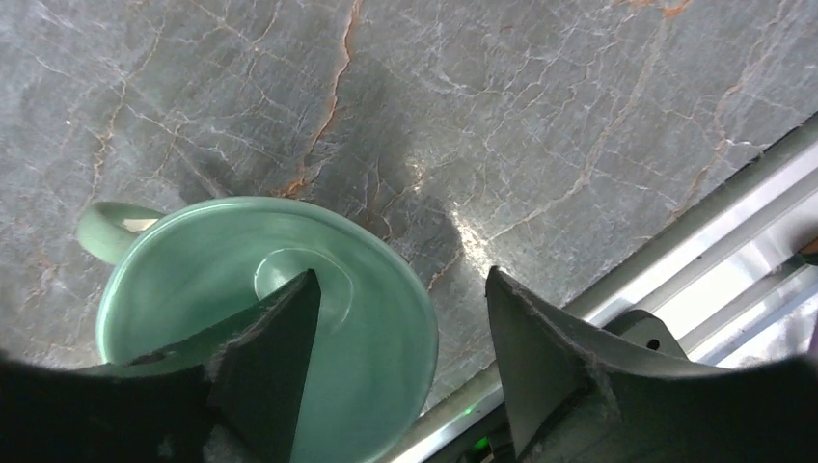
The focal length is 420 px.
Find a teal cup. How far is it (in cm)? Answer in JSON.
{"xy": [205, 258], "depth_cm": 13.7}
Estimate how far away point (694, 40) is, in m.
0.171
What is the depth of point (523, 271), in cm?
18.4
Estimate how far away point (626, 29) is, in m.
0.168
